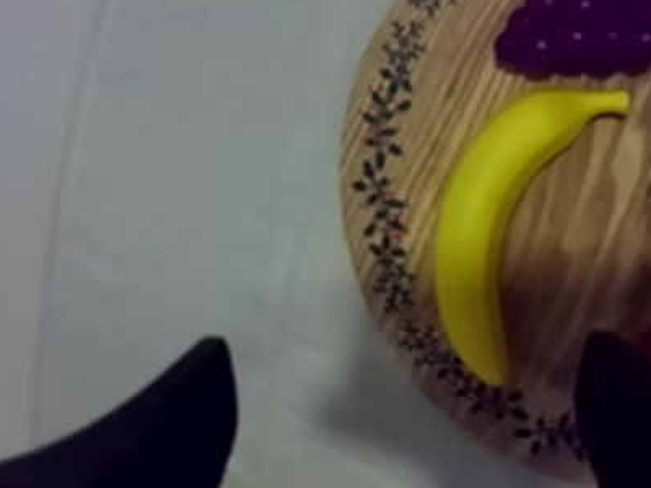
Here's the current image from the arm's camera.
Input: Locate the banana with one point. Answer "missing" if you can't see it.
Output: [479, 246]
